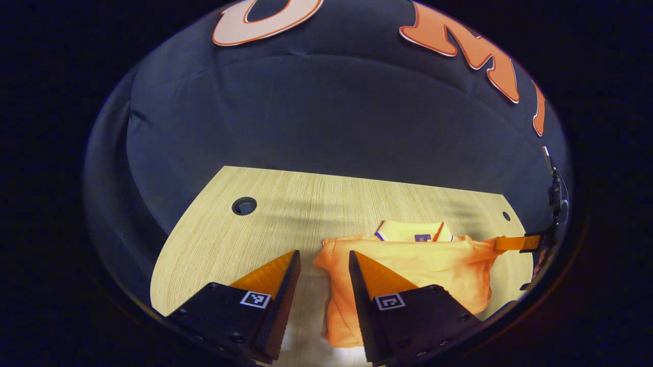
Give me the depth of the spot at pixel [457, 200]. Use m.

0.359 m

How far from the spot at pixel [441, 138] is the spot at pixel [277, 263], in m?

0.402 m

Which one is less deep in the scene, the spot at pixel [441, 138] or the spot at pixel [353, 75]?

the spot at pixel [353, 75]

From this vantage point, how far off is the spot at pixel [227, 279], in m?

0.180 m

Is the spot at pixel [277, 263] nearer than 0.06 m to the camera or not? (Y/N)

N

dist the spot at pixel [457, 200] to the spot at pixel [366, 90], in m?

0.410 m

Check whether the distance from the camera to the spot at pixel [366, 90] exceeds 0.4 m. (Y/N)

N

